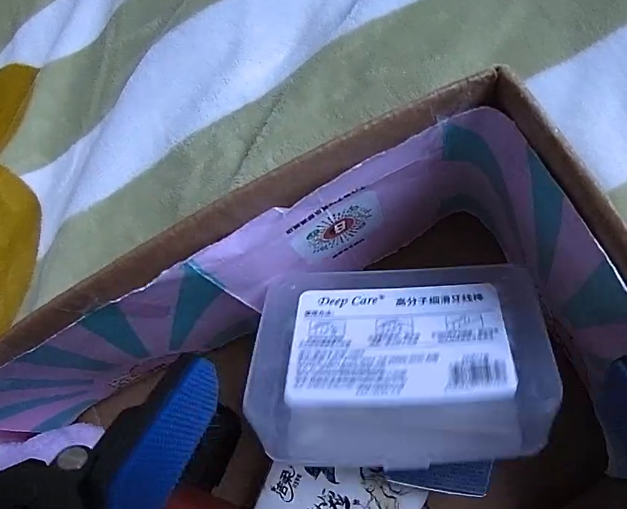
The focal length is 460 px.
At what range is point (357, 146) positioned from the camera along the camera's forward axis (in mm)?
108

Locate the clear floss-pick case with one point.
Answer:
(402,365)

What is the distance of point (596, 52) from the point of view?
16.7 cm

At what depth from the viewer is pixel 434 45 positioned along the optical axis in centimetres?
19.2

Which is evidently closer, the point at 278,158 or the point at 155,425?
the point at 155,425

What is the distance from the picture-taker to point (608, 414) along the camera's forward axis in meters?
0.090

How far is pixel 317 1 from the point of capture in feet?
0.705

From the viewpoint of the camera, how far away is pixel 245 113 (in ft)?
0.706

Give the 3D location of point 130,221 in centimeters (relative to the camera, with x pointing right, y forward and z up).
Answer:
(-9.5, 22.4, 1.5)

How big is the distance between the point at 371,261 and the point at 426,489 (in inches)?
3.49

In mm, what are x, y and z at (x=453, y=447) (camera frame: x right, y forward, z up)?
(36, 114, -53)

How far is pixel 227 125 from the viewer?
0.711ft

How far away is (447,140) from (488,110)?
0.049ft

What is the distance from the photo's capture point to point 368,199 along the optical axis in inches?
5.13

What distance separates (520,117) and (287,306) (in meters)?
0.086

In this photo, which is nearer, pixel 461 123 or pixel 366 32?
pixel 461 123

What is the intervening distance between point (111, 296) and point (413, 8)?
0.183 metres

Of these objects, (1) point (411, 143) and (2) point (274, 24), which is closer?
(1) point (411, 143)
